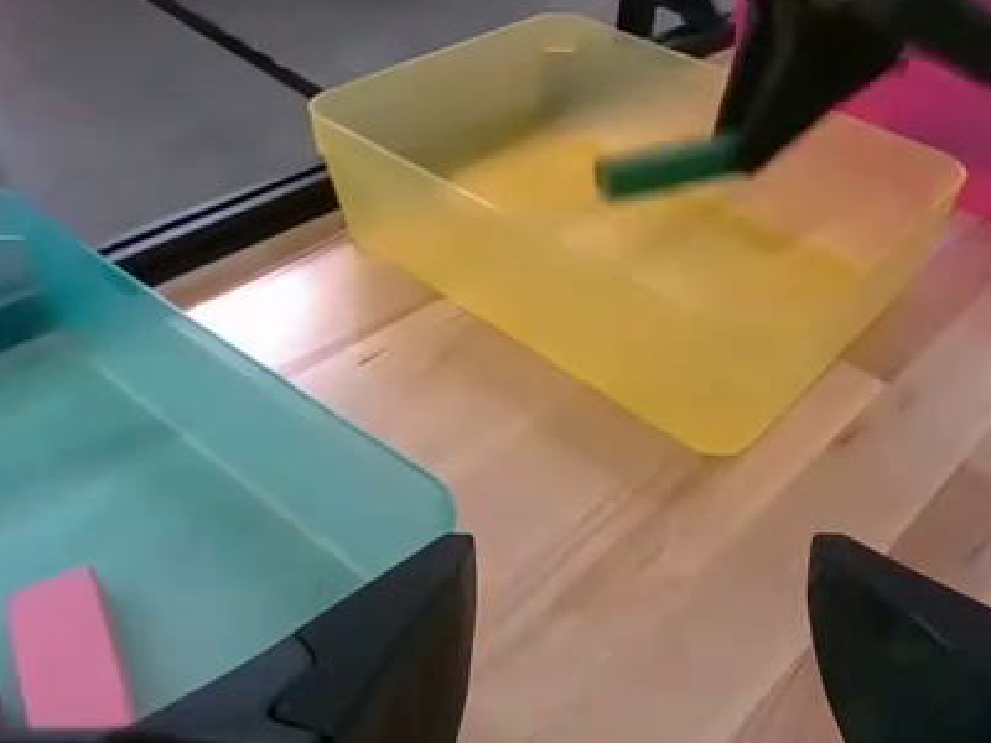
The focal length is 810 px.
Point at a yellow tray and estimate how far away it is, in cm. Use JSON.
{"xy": [756, 288], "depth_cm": 39.8}
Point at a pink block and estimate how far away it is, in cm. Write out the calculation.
Pixel: (63, 635)
Edge pixels: (15, 665), (114, 643)
Size in pixels = sqrt((114 - 15)**2 + (665 - 643)**2) = 101 px
True size ~ 2.7 cm
Distance = focal length * true size / size in pixels = 810 * 2.7 / 101 = 21.7 cm
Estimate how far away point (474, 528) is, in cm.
29.2
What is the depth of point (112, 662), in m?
0.23
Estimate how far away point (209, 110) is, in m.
2.46
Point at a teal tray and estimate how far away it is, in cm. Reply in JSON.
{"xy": [30, 432], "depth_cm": 30.9}
